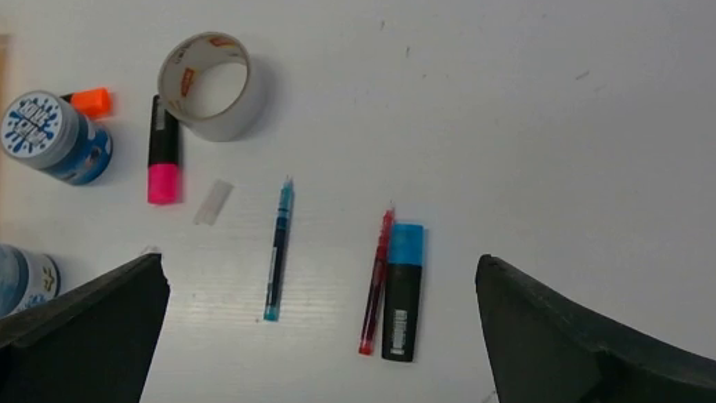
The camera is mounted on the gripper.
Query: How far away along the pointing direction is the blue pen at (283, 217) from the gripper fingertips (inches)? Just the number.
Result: 7.8
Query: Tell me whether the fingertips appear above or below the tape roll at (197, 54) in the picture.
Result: below
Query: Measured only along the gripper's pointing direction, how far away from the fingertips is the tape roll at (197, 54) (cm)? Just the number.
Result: 33.1
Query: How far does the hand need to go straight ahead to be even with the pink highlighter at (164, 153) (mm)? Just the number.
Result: 256
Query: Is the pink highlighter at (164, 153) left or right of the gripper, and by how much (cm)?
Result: 15.1 to the left
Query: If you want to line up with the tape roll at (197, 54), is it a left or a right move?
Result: left
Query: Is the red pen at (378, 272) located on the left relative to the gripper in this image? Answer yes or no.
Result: no
